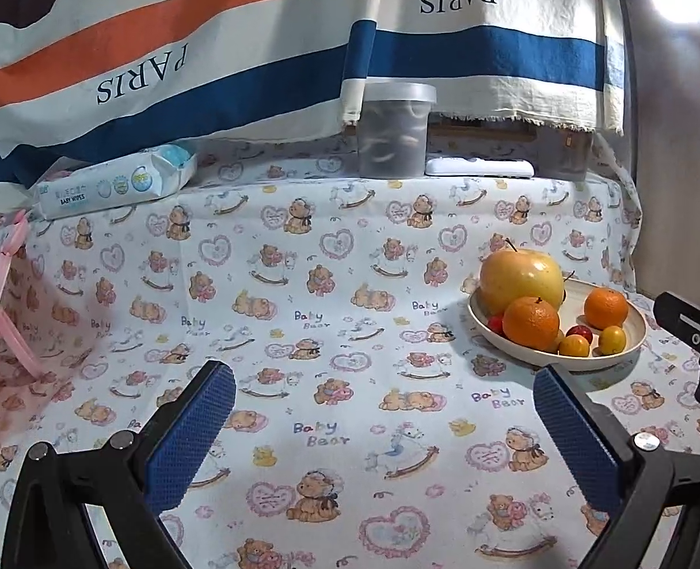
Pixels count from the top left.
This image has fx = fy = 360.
- What is the range offset of the surface at (x=485, y=399) behind the surface at (x=517, y=502)? No need to be exact.
- Roughly 9 cm.
- Find the difference in distance from the camera, the surface at (x=154, y=142) versus the surface at (x=250, y=477). No need to be exact.
- Roughly 16 cm.
- The surface at (x=600, y=284) or the surface at (x=491, y=67), which one's closer?
- The surface at (x=491, y=67).
- The surface at (x=567, y=182): more than 60 cm from the lens or not?
- No.
- Now find how far the surface at (x=600, y=284) is from the surface at (x=485, y=399). No need to be exact.
- Roughly 30 cm.
